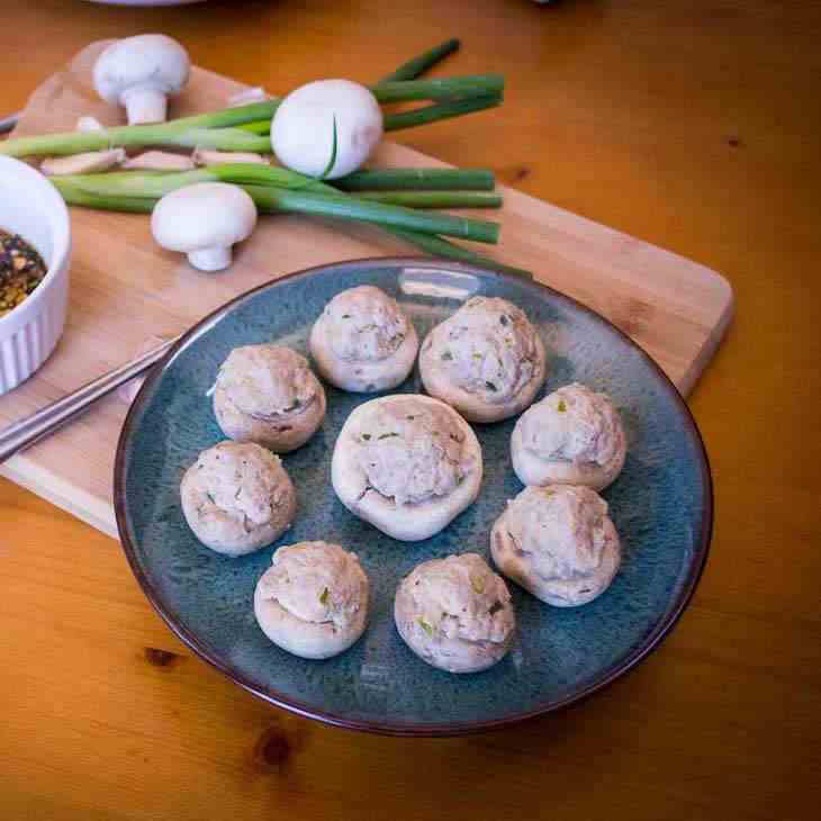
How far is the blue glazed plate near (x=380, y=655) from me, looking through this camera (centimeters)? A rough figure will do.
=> 53cm
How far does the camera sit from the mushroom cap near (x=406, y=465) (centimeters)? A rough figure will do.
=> 55cm
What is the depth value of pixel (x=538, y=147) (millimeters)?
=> 768mm
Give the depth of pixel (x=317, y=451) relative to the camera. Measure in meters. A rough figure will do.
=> 0.59m
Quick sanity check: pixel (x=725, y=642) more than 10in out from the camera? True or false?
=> True
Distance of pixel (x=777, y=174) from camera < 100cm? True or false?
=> True
